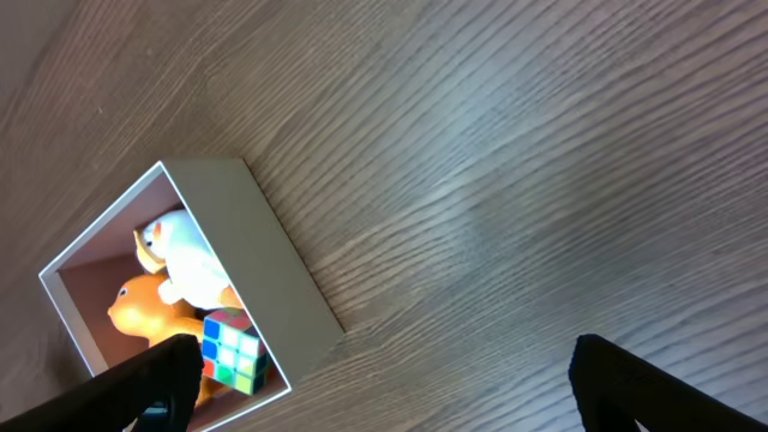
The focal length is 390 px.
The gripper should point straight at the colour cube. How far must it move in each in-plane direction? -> left by 12.2 centimeters and down by 17.3 centimeters
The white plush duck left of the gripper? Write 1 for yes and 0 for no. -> 1
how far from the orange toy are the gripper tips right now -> 33.8 centimeters
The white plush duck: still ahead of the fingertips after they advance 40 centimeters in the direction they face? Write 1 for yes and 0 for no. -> 0
